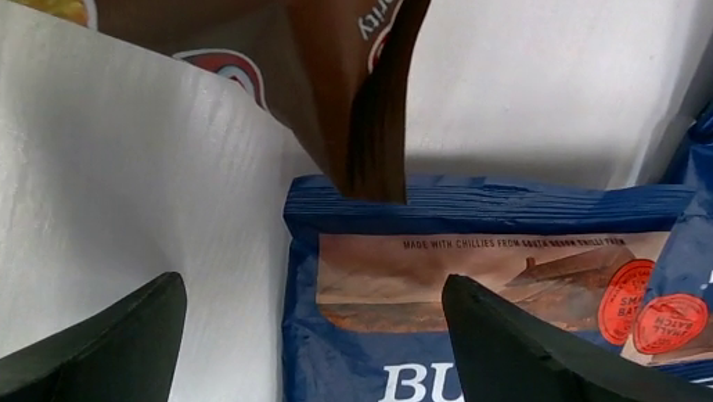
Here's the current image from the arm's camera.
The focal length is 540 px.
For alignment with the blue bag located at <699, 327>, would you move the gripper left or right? The answer is right.
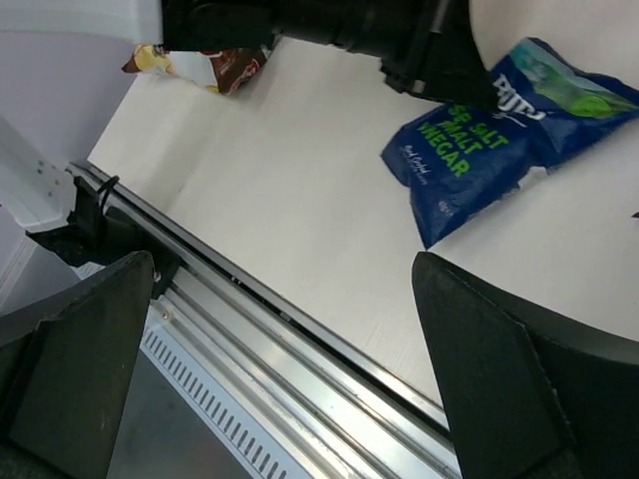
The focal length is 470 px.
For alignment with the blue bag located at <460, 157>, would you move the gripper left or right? The answer is right.
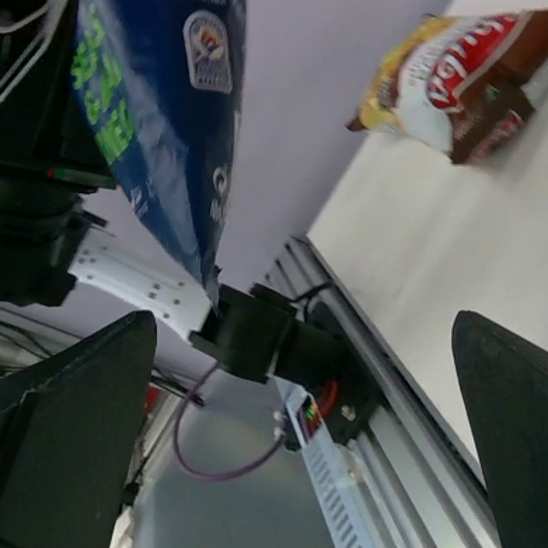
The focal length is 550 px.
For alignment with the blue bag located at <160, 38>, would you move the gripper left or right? The answer is left.
